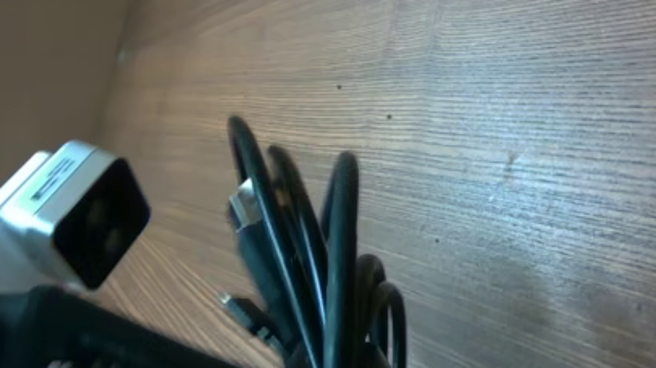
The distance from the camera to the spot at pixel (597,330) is 19 cm.
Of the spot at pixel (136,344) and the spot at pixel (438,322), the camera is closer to the spot at pixel (136,344).
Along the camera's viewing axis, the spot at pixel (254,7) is 47 cm out.
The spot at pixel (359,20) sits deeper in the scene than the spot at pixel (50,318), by 20 cm.
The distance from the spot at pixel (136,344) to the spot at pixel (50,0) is 75 cm.
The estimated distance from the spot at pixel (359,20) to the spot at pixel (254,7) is 16 cm.
